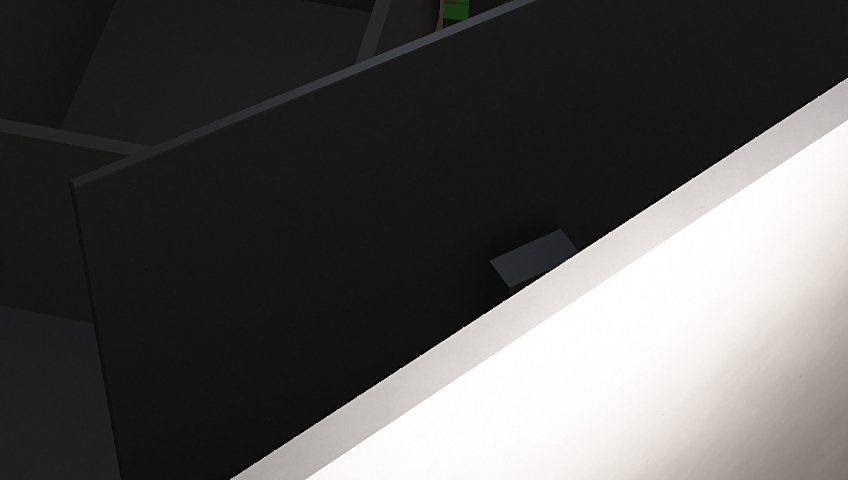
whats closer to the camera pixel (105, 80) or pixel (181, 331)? pixel (181, 331)
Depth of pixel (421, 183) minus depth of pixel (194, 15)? -0.62m
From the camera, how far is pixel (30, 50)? 1.64m
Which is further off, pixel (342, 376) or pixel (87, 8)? pixel (87, 8)
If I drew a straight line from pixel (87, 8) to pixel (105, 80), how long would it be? 0.07m
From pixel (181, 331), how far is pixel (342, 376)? 0.16m
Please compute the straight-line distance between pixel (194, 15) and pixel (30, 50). 0.24m
